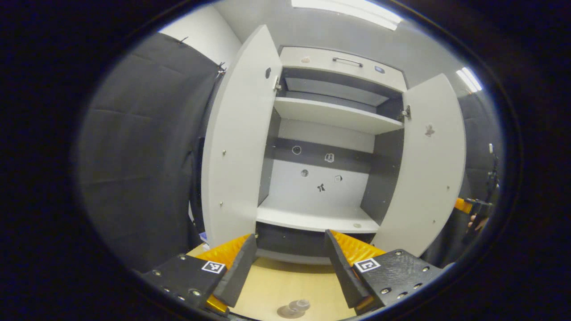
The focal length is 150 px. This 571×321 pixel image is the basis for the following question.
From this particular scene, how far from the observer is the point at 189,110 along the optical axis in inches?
30.48

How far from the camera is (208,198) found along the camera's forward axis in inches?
7.48

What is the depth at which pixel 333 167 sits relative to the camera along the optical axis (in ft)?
2.218

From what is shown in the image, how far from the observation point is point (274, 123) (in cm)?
55.0

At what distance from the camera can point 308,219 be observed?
19.88 inches

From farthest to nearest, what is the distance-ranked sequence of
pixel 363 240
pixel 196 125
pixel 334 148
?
1. pixel 196 125
2. pixel 334 148
3. pixel 363 240

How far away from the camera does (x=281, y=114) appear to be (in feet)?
2.011

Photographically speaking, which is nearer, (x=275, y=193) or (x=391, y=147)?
(x=391, y=147)

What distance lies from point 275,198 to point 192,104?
929 mm

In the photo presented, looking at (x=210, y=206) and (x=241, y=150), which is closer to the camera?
(x=210, y=206)

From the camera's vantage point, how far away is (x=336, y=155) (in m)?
0.668

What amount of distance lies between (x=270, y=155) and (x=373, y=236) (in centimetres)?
57.9

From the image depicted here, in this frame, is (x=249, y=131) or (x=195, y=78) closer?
(x=249, y=131)

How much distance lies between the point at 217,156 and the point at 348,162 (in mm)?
623

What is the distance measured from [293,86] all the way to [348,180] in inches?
23.88

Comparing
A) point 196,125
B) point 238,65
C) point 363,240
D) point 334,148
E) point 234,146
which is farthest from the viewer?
point 196,125

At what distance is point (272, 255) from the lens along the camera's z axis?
466 mm

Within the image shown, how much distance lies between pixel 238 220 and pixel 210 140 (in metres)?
0.242

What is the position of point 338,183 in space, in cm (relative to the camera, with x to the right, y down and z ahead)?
(26.8, 11.6, 68.2)

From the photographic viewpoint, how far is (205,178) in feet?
0.607

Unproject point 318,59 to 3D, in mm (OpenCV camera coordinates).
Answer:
(127, -463, 406)

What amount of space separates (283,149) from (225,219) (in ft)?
1.639

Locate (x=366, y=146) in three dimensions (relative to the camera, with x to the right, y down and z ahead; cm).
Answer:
(41.8, -9.7, 65.2)
